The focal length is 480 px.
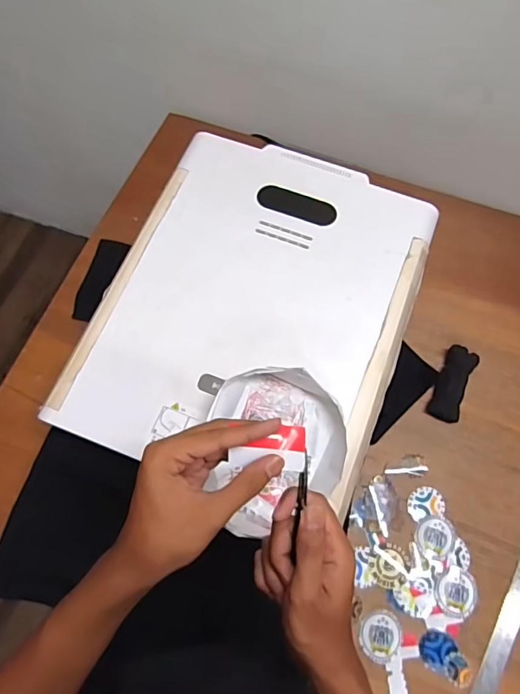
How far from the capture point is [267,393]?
607mm

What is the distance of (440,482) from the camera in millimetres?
742

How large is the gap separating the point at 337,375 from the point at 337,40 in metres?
0.738

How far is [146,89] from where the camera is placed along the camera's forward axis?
5.297 ft

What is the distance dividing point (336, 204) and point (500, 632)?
656 millimetres

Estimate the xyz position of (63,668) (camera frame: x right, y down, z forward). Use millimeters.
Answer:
(-133, 218, 324)

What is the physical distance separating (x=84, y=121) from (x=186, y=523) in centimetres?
170.9

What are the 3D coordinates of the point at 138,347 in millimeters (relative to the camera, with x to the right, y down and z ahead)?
(-163, 0, 637)

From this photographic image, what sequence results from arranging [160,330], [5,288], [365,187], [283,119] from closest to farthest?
1. [160,330]
2. [365,187]
3. [283,119]
4. [5,288]

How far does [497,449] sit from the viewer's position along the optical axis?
75.9 centimetres

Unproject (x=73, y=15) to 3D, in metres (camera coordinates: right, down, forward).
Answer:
(-0.607, -1.078, 1.550)

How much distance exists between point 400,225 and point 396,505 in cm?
42.2

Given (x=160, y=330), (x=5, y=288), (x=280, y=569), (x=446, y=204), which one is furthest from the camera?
(x=5, y=288)

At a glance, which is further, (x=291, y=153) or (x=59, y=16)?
(x=59, y=16)

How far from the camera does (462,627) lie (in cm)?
67.0

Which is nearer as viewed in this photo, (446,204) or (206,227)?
(206,227)

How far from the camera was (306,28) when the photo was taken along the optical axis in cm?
98.2

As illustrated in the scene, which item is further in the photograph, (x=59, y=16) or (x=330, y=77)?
(x=59, y=16)

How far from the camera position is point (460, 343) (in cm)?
81.3

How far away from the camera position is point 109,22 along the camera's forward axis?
5.185 feet

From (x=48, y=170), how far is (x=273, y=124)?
1.069 meters

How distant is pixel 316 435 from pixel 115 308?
32.3 cm

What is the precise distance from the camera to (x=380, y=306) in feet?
2.151
